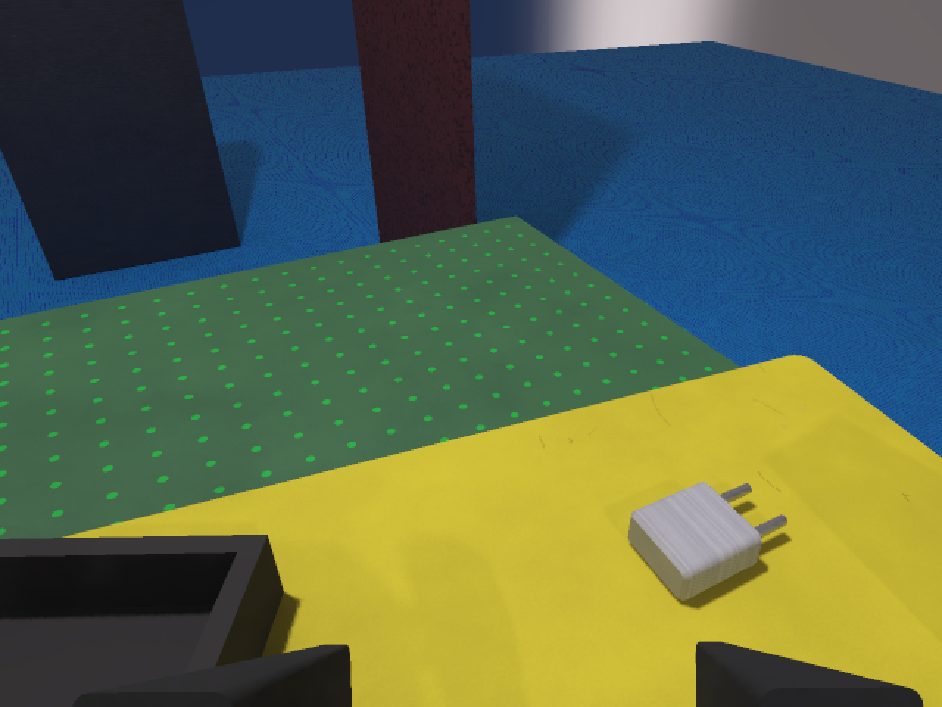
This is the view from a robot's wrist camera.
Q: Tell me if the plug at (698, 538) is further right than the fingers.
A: yep
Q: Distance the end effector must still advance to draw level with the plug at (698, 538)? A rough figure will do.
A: 11 cm
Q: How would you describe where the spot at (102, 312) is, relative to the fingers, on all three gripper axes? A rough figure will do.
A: 25 cm left; 7 cm up; 25 cm forward
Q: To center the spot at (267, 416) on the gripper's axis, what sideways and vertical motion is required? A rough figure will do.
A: 13 cm left; 3 cm up
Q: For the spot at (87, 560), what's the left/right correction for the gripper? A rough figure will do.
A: 14 cm left
